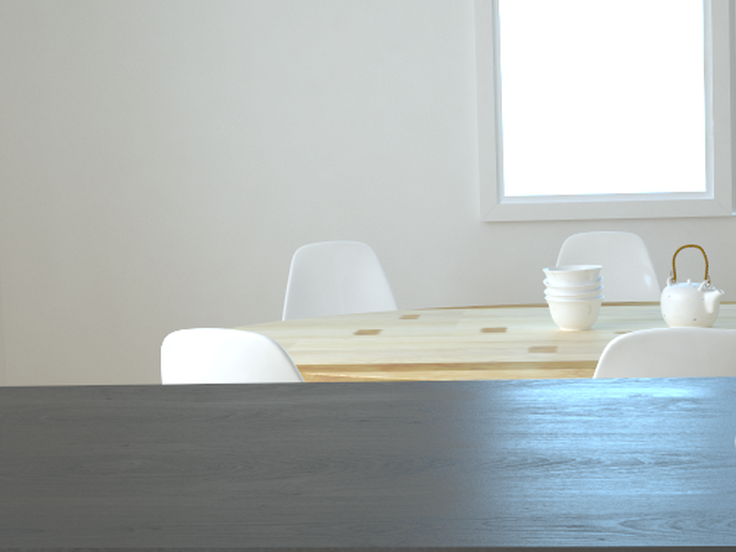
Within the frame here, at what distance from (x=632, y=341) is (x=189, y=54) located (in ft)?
10.4

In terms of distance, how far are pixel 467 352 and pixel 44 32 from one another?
2740mm

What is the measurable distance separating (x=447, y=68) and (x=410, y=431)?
3.69 m

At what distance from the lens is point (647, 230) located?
4.78m

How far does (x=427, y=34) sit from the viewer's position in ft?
15.8

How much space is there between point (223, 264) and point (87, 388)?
3.50 meters

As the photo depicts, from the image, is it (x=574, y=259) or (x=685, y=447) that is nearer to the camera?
(x=685, y=447)

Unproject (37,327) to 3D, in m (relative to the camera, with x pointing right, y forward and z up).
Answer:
(-1.28, 5.17, -0.20)

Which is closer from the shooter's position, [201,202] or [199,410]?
[199,410]

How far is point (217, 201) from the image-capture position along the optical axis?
5006 millimetres

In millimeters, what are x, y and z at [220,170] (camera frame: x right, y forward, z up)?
(-562, 4991, 405)

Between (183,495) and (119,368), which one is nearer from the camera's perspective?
(183,495)

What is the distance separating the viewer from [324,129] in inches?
193

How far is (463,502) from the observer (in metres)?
1.01

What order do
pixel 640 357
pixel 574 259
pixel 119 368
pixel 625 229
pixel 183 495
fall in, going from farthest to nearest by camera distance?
pixel 119 368 → pixel 625 229 → pixel 574 259 → pixel 640 357 → pixel 183 495

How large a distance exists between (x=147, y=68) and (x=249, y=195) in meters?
0.62

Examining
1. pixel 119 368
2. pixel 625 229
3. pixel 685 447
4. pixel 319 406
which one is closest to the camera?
pixel 685 447

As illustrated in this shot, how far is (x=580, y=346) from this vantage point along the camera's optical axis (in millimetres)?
3021

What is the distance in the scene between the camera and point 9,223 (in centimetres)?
514

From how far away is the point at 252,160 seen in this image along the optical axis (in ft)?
16.3

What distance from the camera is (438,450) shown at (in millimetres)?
1176

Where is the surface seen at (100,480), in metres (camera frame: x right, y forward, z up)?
(-0.23, 1.12, -0.17)

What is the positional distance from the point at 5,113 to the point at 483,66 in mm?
1862
